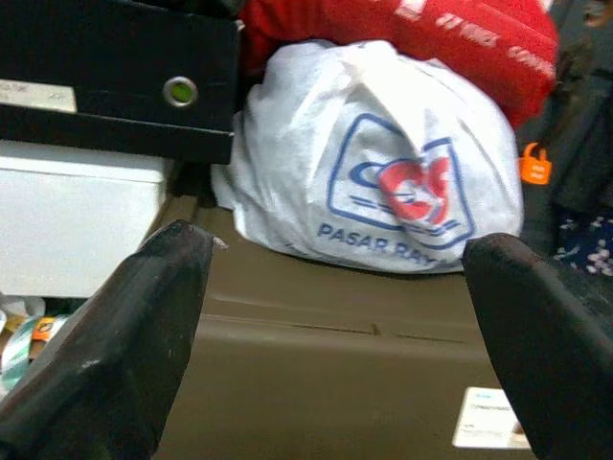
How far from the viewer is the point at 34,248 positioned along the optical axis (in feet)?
1.274

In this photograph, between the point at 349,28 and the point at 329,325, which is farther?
the point at 349,28

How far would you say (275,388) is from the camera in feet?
0.879

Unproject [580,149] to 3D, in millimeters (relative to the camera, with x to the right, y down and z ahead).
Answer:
(585, -168, 820)

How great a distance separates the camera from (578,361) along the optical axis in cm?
6.1

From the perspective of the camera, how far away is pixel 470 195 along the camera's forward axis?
37.1 centimetres

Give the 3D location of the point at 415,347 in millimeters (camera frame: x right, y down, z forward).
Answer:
(81, 88, 287)

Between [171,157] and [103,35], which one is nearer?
[103,35]

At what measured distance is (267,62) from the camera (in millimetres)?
443

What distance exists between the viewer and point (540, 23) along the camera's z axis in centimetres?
41.6

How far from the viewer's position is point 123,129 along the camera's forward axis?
33.0 cm

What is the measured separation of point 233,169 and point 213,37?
0.460 feet

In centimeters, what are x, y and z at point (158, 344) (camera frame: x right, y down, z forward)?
(-2.5, 2.0, 6.7)

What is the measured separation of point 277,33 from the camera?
0.427 metres

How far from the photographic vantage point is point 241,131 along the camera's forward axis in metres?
0.408

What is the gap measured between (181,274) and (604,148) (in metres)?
0.974

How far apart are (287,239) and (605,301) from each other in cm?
31.1

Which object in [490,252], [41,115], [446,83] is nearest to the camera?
[490,252]

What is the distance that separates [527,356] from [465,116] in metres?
0.355

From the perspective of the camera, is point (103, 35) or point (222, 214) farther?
point (222, 214)

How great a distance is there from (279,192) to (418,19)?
22.8cm

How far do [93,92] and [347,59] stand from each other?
0.225 meters

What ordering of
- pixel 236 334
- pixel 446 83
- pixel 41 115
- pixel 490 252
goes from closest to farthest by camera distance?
1. pixel 490 252
2. pixel 236 334
3. pixel 41 115
4. pixel 446 83
